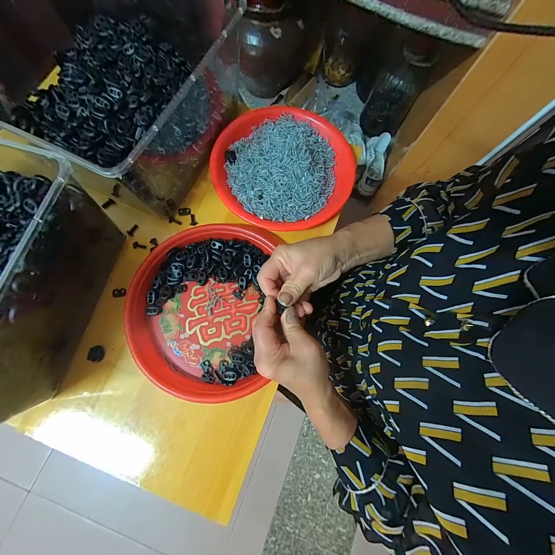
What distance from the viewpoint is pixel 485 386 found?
16.6 cm

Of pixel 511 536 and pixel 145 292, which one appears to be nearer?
pixel 511 536

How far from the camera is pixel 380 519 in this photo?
231 millimetres

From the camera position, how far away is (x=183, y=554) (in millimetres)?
700

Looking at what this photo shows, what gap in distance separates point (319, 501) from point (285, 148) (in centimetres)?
97.0

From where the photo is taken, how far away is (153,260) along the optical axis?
13.35 inches

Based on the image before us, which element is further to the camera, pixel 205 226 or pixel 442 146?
pixel 442 146

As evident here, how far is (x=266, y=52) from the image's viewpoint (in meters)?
0.81

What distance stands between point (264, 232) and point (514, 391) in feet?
1.04

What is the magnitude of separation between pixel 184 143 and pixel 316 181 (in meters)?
0.21

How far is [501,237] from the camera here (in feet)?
0.62

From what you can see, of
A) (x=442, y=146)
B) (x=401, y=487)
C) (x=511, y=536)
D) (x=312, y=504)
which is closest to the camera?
(x=511, y=536)

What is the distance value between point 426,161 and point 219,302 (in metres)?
0.72

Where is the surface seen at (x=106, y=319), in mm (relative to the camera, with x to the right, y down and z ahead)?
(-251, 62, 345)

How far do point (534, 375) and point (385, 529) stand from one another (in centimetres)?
21.2

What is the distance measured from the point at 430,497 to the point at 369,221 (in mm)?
266

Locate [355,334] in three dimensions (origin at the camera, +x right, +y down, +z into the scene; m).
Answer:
(0.103, 0.076, 0.311)

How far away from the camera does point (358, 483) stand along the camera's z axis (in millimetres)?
243

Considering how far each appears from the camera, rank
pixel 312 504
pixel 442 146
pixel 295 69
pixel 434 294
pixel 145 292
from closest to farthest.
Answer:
pixel 434 294
pixel 145 292
pixel 442 146
pixel 312 504
pixel 295 69

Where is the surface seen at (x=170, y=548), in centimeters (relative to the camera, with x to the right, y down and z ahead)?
(-32.6, 82.4, 71.5)

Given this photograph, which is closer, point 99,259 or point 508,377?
point 508,377

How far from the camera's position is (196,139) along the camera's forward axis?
373 millimetres

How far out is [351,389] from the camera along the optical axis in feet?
1.04
